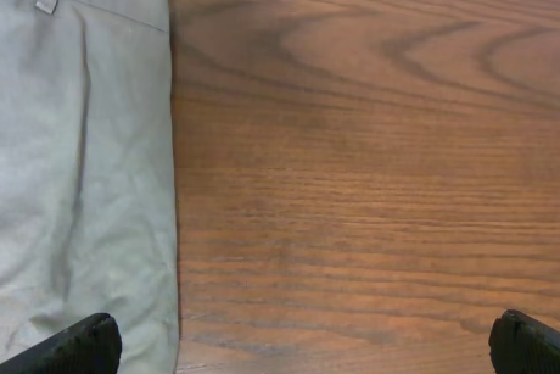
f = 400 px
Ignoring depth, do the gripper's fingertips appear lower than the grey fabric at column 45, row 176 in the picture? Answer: yes
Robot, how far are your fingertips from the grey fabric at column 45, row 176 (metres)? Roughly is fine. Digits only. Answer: 0.22
